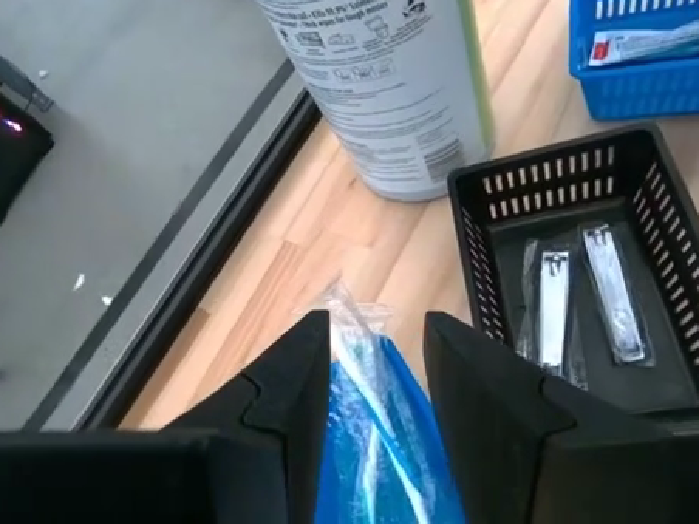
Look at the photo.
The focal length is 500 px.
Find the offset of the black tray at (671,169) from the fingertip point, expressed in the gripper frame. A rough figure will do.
Right by 16cm; up by 1cm; forward by 15cm
